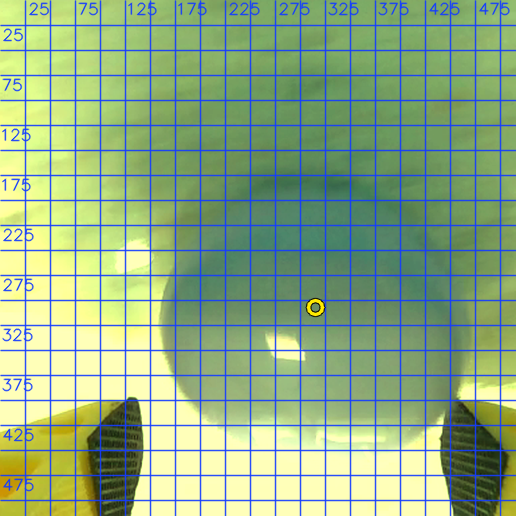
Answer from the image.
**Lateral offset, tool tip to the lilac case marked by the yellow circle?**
0.4 cm right

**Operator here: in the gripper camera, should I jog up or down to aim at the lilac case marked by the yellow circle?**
Up

